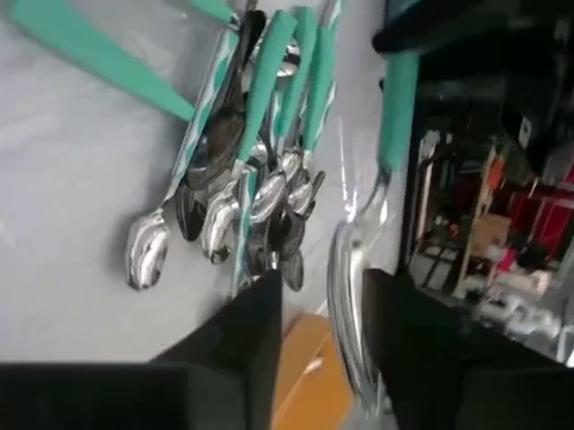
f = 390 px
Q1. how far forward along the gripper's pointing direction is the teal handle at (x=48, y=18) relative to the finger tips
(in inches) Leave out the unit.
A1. 3.5

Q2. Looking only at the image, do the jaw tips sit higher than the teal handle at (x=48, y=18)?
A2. no

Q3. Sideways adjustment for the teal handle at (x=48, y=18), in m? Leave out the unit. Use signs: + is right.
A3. -0.114

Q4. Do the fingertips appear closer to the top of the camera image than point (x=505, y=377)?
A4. yes

